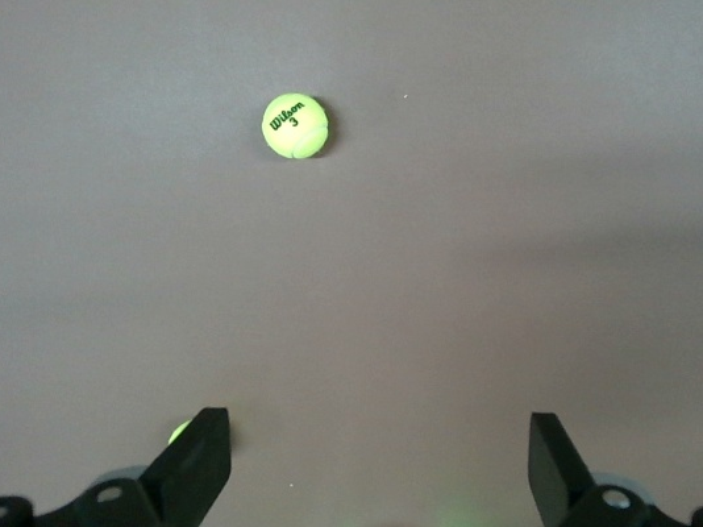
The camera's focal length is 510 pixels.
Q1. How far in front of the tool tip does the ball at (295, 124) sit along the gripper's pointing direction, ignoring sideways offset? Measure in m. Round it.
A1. 0.37m

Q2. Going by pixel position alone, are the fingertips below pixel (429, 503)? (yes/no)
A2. no

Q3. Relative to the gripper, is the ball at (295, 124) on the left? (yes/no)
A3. yes

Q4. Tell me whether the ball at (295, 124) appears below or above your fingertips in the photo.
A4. above

